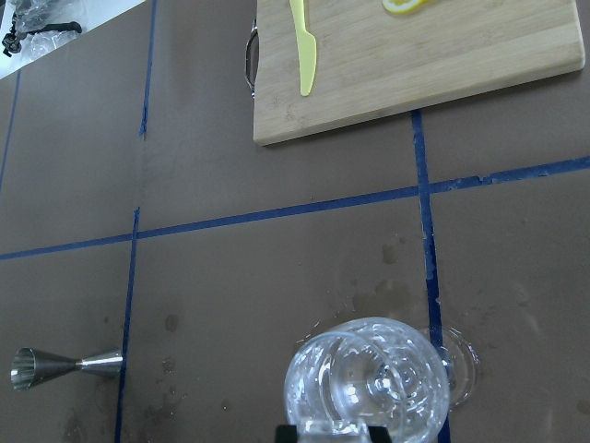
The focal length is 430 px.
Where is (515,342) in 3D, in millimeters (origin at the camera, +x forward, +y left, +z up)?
(341, -176, -98)

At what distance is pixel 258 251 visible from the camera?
1.593 ft

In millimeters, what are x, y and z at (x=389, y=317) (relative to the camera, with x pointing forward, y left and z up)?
(395, -87, -90)

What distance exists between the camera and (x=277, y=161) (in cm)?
49.8

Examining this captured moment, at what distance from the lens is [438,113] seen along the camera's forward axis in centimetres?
41.3

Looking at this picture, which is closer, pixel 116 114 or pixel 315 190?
pixel 315 190

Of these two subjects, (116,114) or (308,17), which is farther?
(116,114)

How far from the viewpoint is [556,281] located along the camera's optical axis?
1.100 ft

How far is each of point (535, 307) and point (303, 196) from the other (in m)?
0.244

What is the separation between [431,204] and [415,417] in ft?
0.734

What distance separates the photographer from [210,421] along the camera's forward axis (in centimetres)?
47.0

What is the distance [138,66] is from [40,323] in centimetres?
43.3

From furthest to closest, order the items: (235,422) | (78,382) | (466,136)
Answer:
(78,382)
(235,422)
(466,136)

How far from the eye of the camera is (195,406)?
1.588ft

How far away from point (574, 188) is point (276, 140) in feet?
0.978

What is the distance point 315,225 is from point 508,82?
0.734ft

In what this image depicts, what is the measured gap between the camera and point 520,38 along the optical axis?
14.63 inches

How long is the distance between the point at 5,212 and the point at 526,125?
0.862 meters

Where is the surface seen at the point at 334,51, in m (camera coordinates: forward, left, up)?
(0.469, -0.042, 0.186)

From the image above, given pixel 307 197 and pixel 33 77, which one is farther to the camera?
pixel 33 77

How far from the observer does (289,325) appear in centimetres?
44.5

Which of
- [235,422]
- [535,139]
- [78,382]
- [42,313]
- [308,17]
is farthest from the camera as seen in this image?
[42,313]

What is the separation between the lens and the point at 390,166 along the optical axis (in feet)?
1.397
